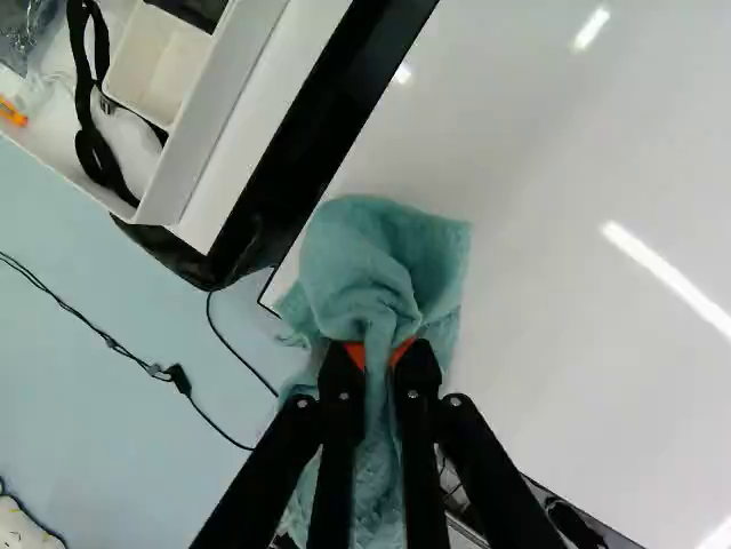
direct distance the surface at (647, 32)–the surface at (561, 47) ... 0.059 meters
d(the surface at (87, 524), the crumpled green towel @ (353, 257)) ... 2.318 meters
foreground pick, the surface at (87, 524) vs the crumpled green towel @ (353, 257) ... The crumpled green towel @ (353, 257)
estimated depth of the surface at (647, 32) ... 0.172 meters
